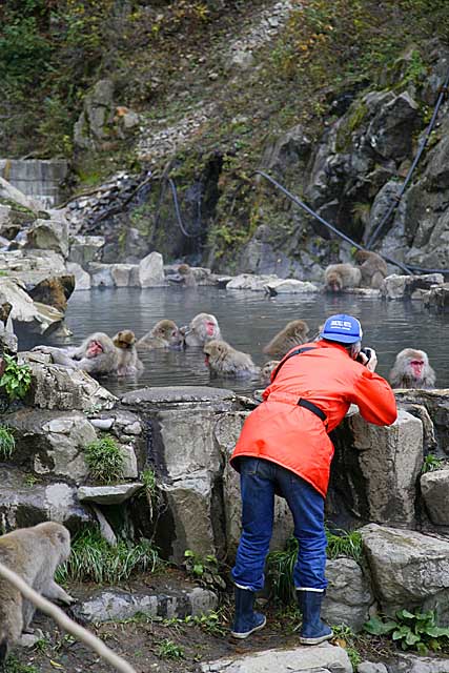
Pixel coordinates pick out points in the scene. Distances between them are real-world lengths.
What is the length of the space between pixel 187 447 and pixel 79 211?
705 inches

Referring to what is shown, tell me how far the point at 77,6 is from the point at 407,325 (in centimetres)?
2176

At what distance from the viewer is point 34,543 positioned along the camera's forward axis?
3984 millimetres

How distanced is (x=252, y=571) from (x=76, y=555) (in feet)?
3.19

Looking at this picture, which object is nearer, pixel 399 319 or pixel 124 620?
pixel 124 620

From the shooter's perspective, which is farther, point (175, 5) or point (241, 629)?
point (175, 5)

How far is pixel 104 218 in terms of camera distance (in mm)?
21797

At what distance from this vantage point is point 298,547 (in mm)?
4727

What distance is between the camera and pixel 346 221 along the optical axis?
60.1 ft

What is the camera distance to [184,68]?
2598 centimetres

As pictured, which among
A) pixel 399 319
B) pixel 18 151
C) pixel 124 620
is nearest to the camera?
pixel 124 620

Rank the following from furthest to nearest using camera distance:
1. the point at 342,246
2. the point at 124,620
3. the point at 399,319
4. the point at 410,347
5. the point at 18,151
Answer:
1. the point at 18,151
2. the point at 342,246
3. the point at 399,319
4. the point at 410,347
5. the point at 124,620

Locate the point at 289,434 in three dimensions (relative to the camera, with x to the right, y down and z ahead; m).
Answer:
(0.32, 0.49, 4.27)

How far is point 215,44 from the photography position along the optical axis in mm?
26125

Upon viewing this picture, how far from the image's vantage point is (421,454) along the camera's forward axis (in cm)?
502

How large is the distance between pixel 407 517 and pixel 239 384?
9.30 feet

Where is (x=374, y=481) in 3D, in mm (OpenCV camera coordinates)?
(870, 836, 4953)

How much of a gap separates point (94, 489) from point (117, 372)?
3162mm

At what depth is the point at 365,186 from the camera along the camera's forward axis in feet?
59.0

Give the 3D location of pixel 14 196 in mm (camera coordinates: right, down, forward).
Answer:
(-4716, -3148, 19203)

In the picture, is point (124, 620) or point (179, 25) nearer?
point (124, 620)

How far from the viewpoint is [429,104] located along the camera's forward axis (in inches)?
691

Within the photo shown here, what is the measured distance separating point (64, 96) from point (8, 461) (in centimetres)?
2442
